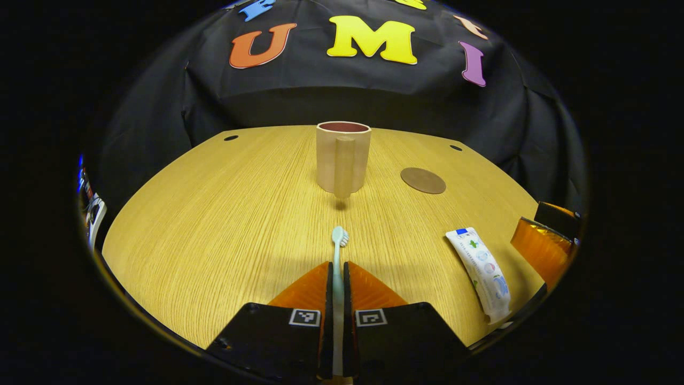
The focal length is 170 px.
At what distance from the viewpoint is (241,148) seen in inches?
15.17

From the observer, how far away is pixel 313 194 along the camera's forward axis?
0.249m

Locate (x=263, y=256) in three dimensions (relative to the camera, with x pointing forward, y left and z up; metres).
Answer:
(0.160, 0.082, -0.072)

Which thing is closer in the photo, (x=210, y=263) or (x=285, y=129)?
(x=210, y=263)

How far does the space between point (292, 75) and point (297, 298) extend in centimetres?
67.4

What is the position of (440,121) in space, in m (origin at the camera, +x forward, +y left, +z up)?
(0.555, -0.412, 0.356)

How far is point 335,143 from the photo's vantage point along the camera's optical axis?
0.189m

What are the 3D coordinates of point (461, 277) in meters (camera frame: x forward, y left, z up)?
(0.141, -0.142, -0.107)

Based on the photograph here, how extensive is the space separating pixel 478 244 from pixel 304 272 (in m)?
0.214

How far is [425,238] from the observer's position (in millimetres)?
190

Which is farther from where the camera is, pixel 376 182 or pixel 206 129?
pixel 206 129

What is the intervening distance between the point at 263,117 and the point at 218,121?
0.792 ft

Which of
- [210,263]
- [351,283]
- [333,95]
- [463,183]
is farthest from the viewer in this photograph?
[333,95]

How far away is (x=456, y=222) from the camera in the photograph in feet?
0.696

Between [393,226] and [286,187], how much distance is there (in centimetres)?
17.3

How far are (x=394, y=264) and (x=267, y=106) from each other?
665 mm

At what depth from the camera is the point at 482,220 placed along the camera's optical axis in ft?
0.699

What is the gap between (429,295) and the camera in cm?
13.0

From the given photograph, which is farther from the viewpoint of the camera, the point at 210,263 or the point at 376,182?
the point at 376,182

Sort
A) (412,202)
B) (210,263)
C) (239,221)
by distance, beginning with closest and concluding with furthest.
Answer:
(210,263)
(239,221)
(412,202)

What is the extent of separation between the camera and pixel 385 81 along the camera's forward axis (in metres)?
0.454

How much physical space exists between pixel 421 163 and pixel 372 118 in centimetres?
32.4

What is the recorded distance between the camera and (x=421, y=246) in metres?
0.181
